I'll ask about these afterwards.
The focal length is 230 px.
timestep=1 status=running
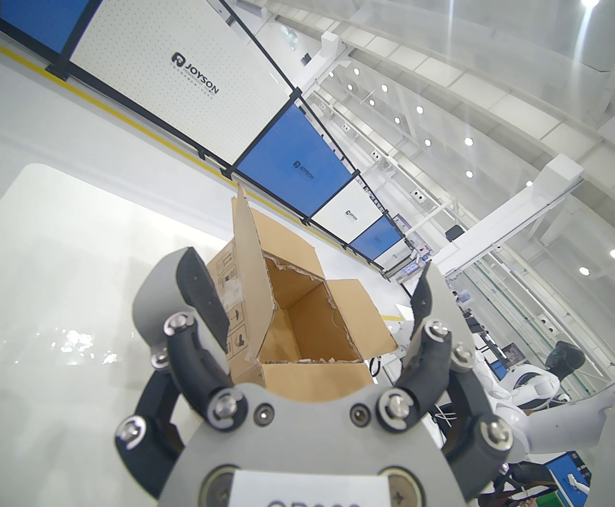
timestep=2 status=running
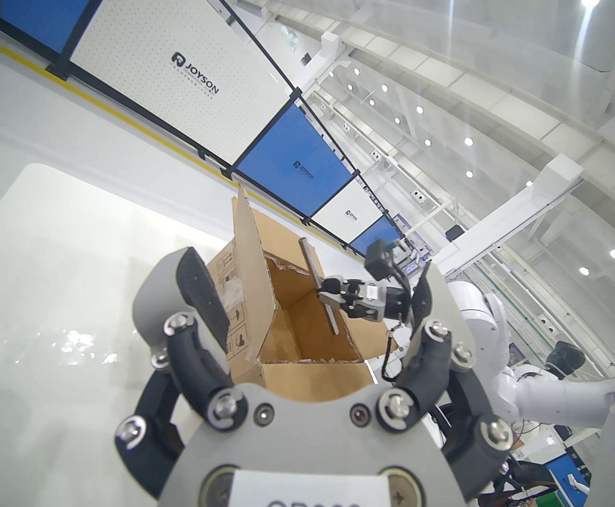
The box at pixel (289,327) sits 0.64 m from the camera.
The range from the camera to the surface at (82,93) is 1.47 m.
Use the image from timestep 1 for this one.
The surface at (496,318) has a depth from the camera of 7.87 m.
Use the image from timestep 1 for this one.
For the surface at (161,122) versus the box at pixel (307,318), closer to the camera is the box at pixel (307,318).
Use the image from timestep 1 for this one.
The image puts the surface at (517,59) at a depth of 5.77 m.
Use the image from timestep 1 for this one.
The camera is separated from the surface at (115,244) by 0.40 m.
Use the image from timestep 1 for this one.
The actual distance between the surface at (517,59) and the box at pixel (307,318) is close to 9.67 m.
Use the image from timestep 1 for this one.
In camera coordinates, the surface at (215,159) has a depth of 2.34 m.
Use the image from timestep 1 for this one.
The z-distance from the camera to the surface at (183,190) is 1.76 m.
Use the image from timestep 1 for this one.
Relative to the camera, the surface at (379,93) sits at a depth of 8.52 m.
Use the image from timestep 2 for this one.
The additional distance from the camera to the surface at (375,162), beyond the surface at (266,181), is 5.29 m.
